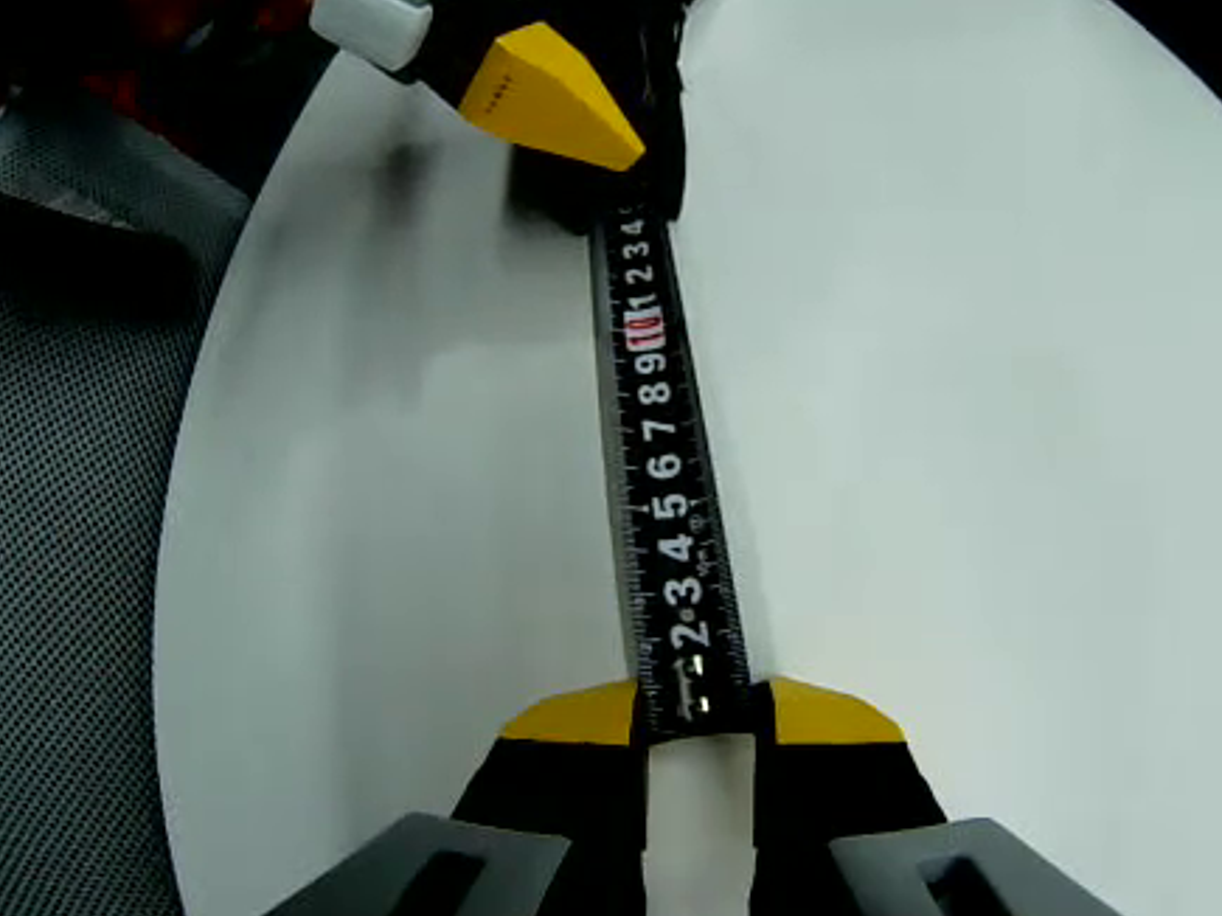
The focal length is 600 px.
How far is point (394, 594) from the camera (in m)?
0.142
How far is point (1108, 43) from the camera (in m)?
0.247
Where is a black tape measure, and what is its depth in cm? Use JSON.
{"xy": [681, 605], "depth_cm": 11.4}
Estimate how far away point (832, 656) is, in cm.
12.8
